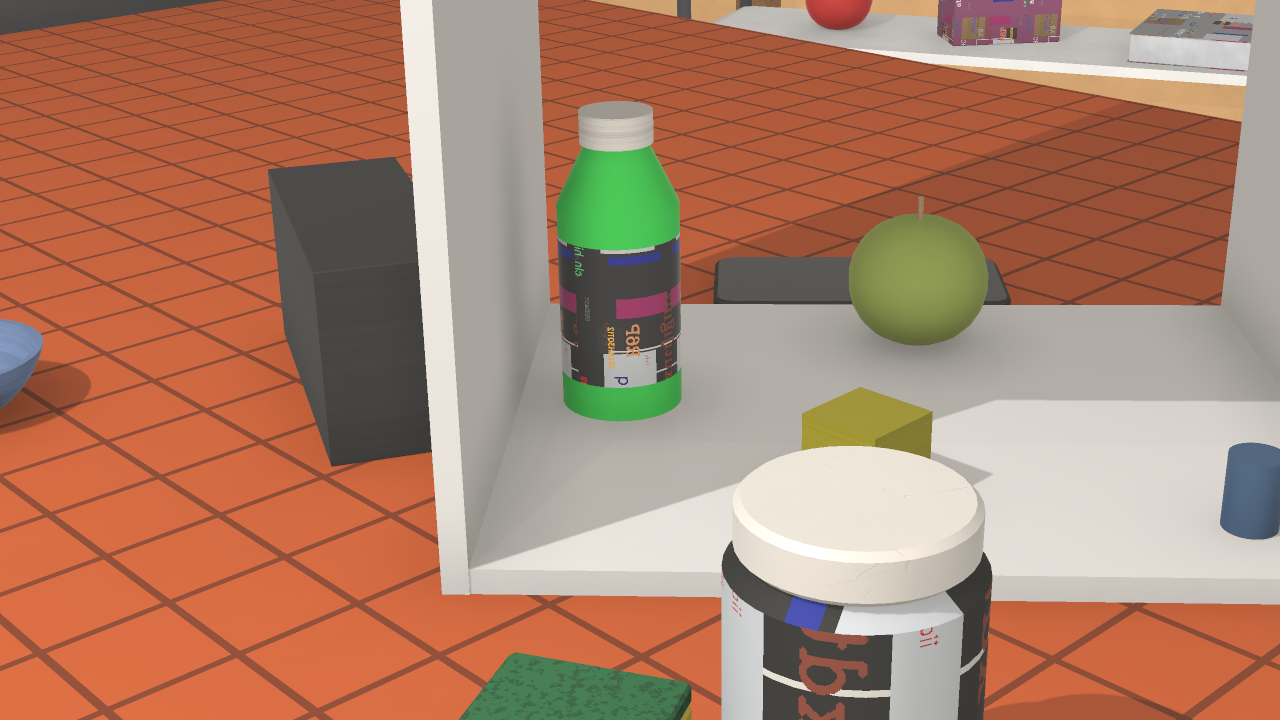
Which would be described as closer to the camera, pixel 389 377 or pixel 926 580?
pixel 926 580

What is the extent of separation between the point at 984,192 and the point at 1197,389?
1.074 feet

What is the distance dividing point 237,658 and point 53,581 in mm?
94

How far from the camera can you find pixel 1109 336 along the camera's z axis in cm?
79.1

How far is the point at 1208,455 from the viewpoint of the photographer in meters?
0.673

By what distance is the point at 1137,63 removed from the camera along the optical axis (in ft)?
5.870

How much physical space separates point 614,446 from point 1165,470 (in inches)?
8.39

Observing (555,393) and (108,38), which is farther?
(108,38)

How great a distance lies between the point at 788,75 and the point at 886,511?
945 millimetres

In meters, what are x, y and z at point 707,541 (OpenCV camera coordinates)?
(0.024, 0.065, 0.615)

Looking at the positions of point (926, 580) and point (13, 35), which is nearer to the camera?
point (926, 580)

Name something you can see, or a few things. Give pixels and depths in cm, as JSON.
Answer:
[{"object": "block", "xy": [354, 304], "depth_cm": 67.9}, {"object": "cap", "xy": [1252, 491], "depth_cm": 60.2}]

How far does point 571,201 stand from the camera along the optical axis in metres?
0.690

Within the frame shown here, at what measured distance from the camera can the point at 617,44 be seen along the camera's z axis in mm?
1456

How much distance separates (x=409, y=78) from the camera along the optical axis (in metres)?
0.535

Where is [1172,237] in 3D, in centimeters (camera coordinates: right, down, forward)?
(29.3, -6.7, 95.3)

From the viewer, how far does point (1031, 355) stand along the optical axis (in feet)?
2.531

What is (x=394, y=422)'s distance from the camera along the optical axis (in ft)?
2.304
